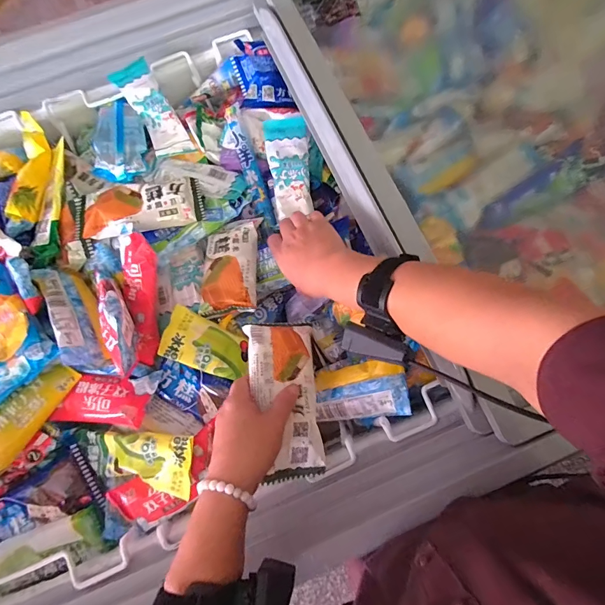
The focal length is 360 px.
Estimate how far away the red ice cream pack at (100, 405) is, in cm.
46.7
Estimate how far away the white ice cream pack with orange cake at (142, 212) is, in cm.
52.6
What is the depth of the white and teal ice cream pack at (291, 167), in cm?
53.4
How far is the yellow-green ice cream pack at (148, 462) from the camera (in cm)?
44.2
